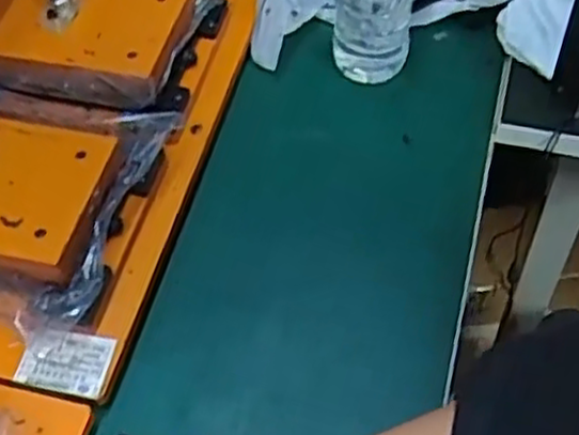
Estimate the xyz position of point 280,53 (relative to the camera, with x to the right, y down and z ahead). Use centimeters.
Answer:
(-0.7, -13.1, 63.0)

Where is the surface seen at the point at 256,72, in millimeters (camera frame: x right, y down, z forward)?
(-26, -118, 637)

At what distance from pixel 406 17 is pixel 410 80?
0.202ft

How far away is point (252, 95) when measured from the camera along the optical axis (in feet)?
2.051

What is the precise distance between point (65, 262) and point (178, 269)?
8.9cm

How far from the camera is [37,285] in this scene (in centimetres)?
48.8

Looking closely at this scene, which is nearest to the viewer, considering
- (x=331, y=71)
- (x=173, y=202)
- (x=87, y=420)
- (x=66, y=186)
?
(x=87, y=420)

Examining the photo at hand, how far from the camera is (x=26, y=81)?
23.31 inches

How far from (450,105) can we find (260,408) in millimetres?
275

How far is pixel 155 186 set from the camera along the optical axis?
552 millimetres

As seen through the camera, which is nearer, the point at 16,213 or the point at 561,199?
the point at 16,213

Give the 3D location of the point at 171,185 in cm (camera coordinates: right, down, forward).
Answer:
(-8.3, -2.3, 56.0)

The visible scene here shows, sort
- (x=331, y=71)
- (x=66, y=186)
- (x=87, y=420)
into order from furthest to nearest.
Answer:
1. (x=331, y=71)
2. (x=66, y=186)
3. (x=87, y=420)

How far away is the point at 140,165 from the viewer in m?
0.524

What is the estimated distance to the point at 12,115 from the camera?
56.7 cm

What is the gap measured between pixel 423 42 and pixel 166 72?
0.215m

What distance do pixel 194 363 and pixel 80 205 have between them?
123 millimetres

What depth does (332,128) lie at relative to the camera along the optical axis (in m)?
0.609

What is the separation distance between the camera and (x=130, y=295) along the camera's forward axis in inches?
19.87

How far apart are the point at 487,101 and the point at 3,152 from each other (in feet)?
1.150

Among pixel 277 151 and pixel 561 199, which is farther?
pixel 561 199

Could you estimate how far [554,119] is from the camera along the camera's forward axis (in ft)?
1.892

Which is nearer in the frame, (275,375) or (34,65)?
(275,375)
